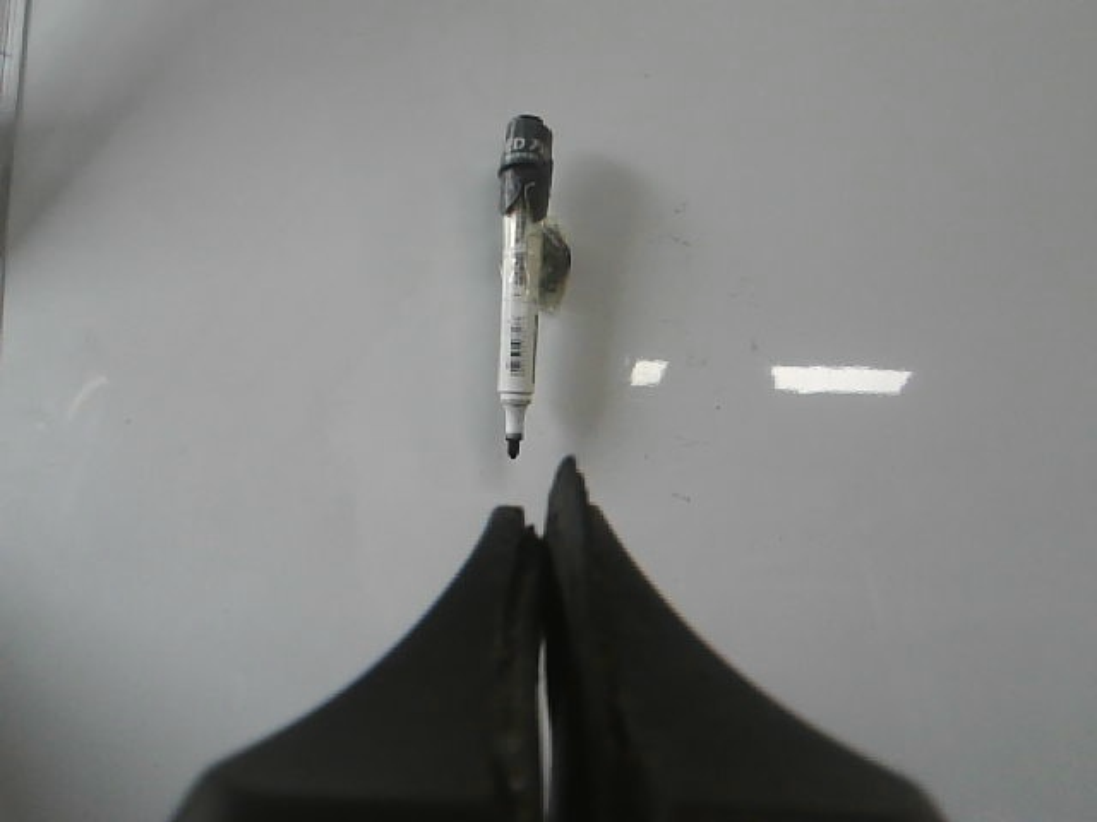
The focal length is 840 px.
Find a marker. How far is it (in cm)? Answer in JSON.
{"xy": [527, 149], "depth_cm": 33.0}
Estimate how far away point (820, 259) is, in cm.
35.7
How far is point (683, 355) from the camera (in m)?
0.356
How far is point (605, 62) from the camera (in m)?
0.370
